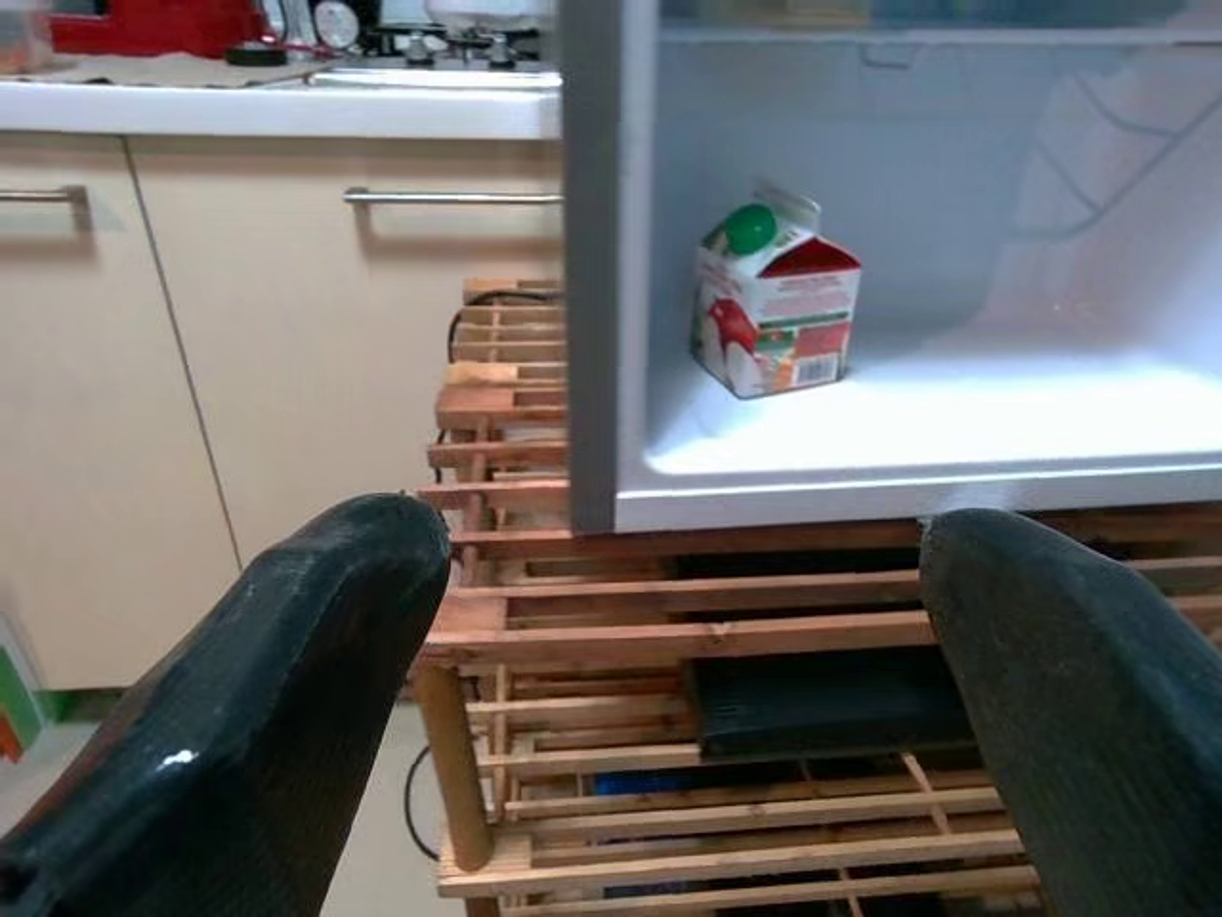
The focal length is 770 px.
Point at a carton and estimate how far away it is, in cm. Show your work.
Position in the image: (776, 297)
Opposite edges: (770, 394), (783, 192)
Span in pixels = sqrt((783 - 770)**2 + (394 - 192)**2) = 202 px
True span ~ 11.0 cm
Distance = focal length * true span / span in pixels = 770 * 11.0 / 202 = 41.9 cm
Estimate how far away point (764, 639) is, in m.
0.347
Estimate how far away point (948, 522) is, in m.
0.095
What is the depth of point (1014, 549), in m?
0.082
